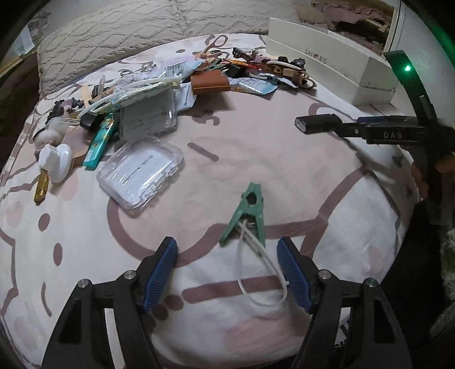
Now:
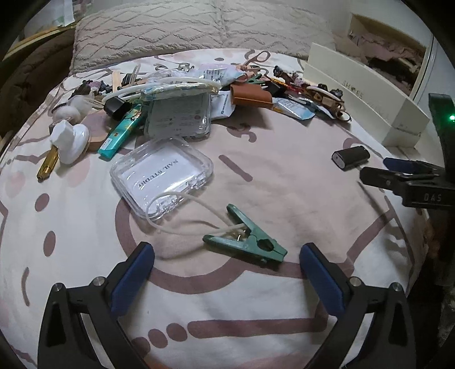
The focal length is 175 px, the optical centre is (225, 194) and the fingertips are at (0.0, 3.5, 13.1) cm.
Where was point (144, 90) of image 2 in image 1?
[111, 100]
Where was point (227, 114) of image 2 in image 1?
[190, 105]
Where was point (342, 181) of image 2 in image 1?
[306, 144]
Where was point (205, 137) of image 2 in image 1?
[174, 129]
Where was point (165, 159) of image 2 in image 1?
[141, 156]
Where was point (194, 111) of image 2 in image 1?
[160, 108]
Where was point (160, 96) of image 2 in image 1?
[126, 103]
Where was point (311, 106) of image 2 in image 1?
[273, 79]
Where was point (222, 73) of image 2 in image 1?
[182, 66]
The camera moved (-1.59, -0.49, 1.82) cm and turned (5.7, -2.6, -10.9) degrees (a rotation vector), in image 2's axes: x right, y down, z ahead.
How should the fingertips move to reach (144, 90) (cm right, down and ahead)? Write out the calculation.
Same point in image 1: (111, 100)
Lens distortion: too large to triangulate
Depth by eye ~ 13.2 cm
Right of the camera ~ -7.8 cm
Down from the camera ~ -10.0 cm
From the fingertips = (right, down, depth) - fingertips = (-7.8, -10.0, 13.2) - (0.0, 3.5, 13.1) = (-7.8, -13.5, 0.1) cm
Is that point where the fingertips would close? no
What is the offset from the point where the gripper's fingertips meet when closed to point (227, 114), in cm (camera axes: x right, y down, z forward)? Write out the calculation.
Same point in image 1: (190, 105)
Lens distortion: too large to triangulate
Depth by eye ~ 17.5 cm
Right of the camera ~ 0.2 cm
Down from the camera ~ -8.7 cm
From the fingertips = (right, down, depth) - fingertips = (0.2, -8.7, 17.5) - (0.0, 3.5, 13.1) = (0.2, -12.2, 4.4) cm
Is that point where the fingertips would close? no
